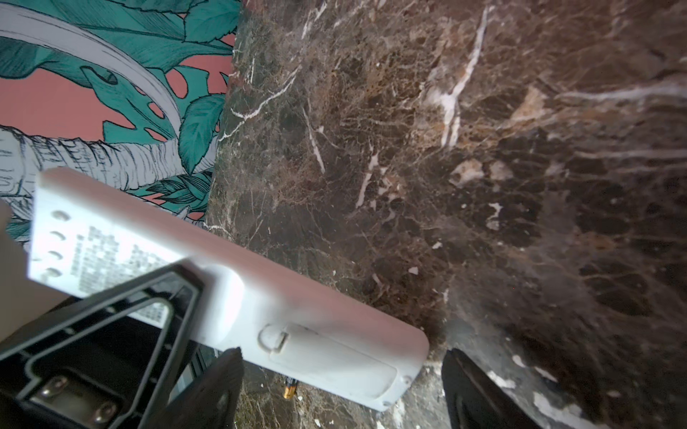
> dist the spot at x=453, y=185 to the spot at x=564, y=409 (m)?
0.098 metres
> dist the spot at x=382, y=64 to the spot at x=435, y=91 (m)?
0.056 metres
> dist the spot at x=87, y=403 to the spot at x=514, y=256 (m)?
0.190 metres
> How far away does the spot at x=453, y=185 sit from the point where this was shot (m)?
0.132 metres
> Give me the depth of the spot at x=403, y=253. Use m.
0.151 metres
